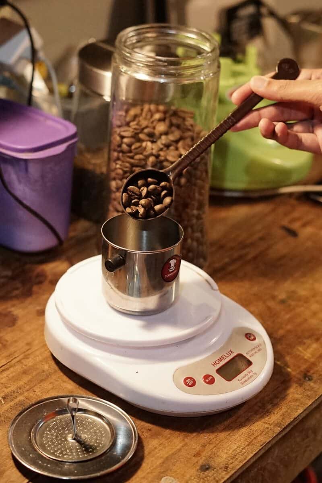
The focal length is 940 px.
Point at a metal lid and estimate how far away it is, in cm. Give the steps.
Position in the image: (73, 437)
Opposite edges: (8, 436), (137, 438)
Size in the image = √((137 - 8)² + (438 - 436)²) = 129 px
Physical size ≈ 10.0 cm
Distance from the camera = focal length × physical size / size in the image = 940 × 10.0 / 129 = 72.9 cm
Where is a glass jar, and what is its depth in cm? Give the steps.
Position in the image: (164, 118)
Opposite edges: (156, 25), (185, 259)
Size in the image = √((185 - 156)² + (259 - 25)²) = 236 px
Physical size ≈ 22.6 cm
Distance from the camera = focal length × physical size / size in the image = 940 × 22.6 / 236 = 90.0 cm
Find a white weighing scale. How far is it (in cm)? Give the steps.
Position in the image: (161, 345)
Opposite edges: (46, 318), (271, 370)
Size in the image = √((271 - 46)² + (370 - 318)²) = 231 px
Physical size ≈ 19.4 cm
Distance from the camera = focal length × physical size / size in the image = 940 × 19.4 / 231 = 78.9 cm
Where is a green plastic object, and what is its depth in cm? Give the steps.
Position in the image: (249, 144)
Opposite edges: (225, 58), (264, 187)
Size in the image = √((264 - 225)² + (187 - 58)²) = 135 px
Physical size ≈ 15.5 cm
Distance from the camera = focal length × physical size / size in the image = 940 × 15.5 / 135 = 107.9 cm
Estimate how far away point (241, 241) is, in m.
1.026
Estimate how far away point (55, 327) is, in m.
0.803
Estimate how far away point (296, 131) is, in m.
0.933
